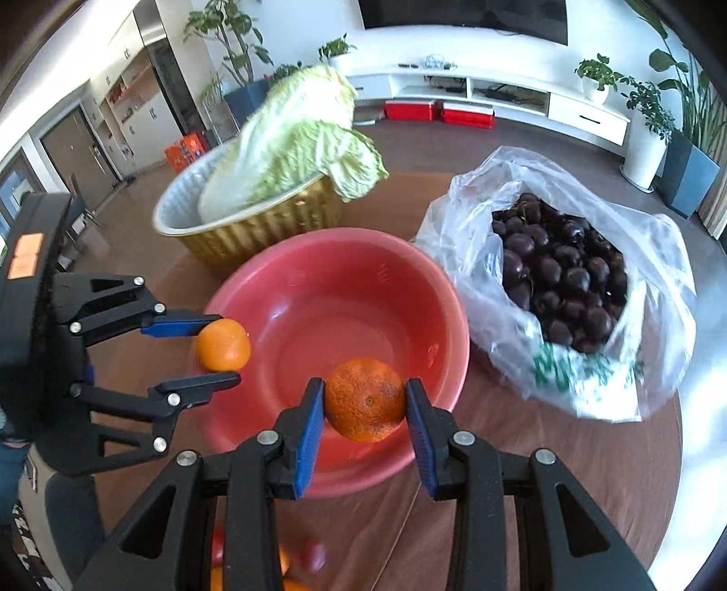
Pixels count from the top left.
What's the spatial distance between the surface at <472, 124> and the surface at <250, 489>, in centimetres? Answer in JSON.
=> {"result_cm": 205.4}
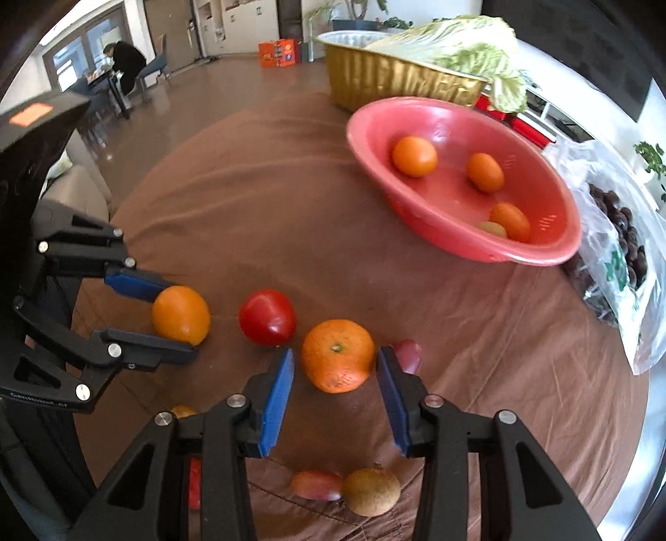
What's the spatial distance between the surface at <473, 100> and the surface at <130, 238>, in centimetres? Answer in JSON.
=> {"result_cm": 40.1}
